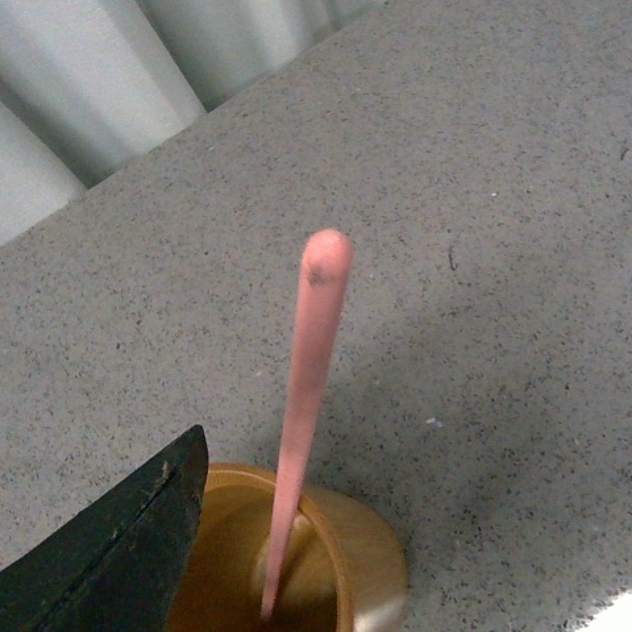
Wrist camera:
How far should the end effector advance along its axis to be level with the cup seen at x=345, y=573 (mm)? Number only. 10
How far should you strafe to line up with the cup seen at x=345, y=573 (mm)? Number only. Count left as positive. +14
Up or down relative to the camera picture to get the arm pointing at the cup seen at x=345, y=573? down
